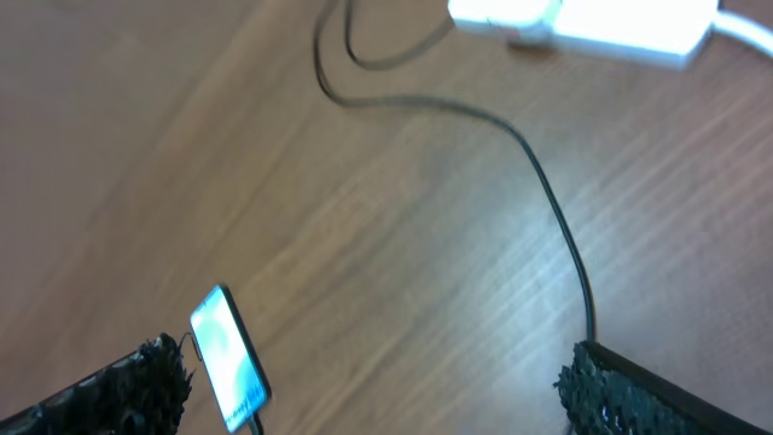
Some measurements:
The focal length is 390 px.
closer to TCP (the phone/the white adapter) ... the white adapter
